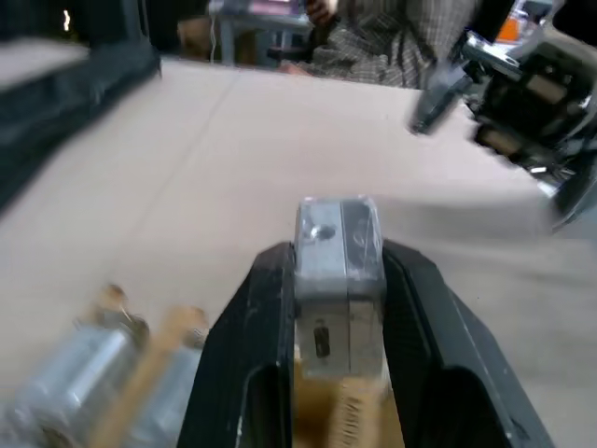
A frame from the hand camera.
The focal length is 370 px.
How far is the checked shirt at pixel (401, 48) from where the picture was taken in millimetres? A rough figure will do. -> 916 millimeters
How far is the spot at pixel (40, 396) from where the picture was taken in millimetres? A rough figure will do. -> 125 millimeters
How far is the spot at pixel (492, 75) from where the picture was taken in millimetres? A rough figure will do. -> 191 millimeters
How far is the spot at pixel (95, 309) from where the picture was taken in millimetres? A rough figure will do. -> 167 millimeters
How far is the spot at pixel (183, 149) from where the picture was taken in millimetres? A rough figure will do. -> 383 millimeters
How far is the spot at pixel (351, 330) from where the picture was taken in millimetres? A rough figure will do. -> 90 millimeters
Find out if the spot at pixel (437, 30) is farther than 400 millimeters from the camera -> yes
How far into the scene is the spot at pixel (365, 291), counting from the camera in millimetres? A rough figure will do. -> 84 millimeters
